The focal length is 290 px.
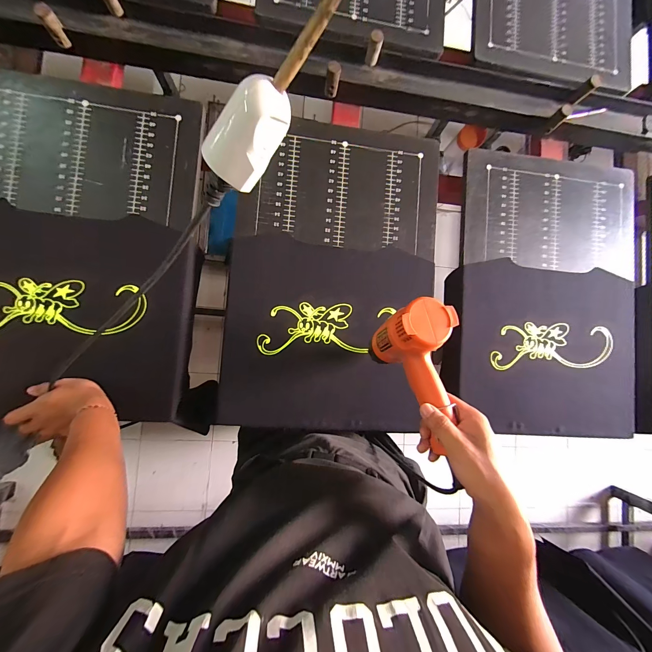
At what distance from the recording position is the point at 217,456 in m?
1.422

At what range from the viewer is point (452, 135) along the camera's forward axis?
59.22 inches

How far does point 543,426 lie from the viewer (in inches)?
23.78

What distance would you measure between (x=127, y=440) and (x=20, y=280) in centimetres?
103.5

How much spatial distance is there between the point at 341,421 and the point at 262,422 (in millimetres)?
146

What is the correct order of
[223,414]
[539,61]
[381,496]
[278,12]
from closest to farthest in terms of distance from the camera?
[381,496] < [223,414] < [278,12] < [539,61]

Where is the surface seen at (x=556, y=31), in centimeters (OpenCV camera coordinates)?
(54.7, -70.1, 68.1)

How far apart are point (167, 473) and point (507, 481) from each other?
1839mm

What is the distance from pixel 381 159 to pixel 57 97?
0.601 meters

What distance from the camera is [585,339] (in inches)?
24.63

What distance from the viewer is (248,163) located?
0.196m

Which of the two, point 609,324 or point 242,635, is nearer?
point 242,635

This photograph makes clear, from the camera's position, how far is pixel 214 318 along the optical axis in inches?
24.12

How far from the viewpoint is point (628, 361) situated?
0.632 metres

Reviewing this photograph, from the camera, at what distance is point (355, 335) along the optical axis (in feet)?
1.821

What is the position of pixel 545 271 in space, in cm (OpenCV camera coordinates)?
(46.3, -11.4, 60.3)

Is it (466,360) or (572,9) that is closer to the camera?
(466,360)

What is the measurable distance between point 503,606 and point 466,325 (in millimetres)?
424

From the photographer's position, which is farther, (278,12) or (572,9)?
(572,9)

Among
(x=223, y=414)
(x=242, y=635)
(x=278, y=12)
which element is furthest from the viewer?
(x=278, y=12)

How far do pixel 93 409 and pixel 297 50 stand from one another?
514 mm

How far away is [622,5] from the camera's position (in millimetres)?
712

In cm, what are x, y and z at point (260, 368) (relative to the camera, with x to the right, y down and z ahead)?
(-12.1, 7.8, 52.7)
